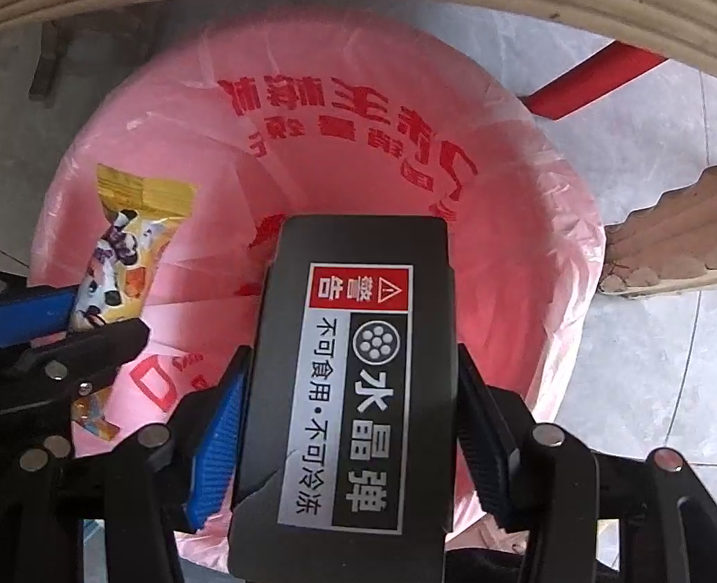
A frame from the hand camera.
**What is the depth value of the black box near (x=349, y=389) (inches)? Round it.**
4 inches

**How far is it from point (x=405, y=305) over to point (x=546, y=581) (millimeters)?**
75 millimeters

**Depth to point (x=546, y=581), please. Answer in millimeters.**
47 millimeters

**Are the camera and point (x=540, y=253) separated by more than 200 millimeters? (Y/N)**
N

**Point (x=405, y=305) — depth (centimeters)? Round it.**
11 centimeters

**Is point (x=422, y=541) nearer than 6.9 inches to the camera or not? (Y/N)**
Y

